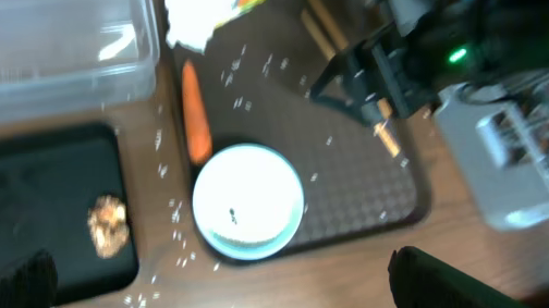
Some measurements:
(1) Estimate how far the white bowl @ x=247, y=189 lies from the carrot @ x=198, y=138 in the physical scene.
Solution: That's roughly 3.3 inches.
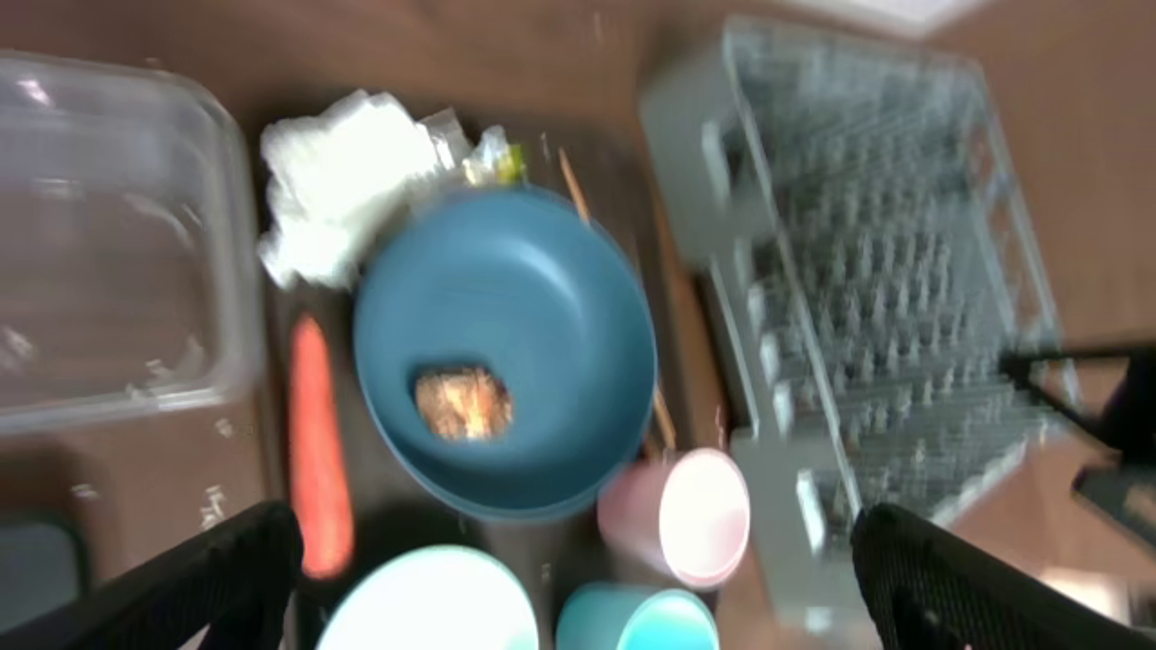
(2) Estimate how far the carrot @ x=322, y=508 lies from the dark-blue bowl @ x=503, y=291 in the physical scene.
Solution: That's roughly 6.9 inches.
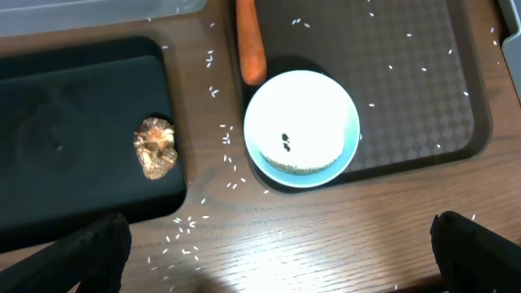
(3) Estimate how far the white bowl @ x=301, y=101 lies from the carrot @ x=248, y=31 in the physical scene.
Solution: That's roughly 3.8 inches.
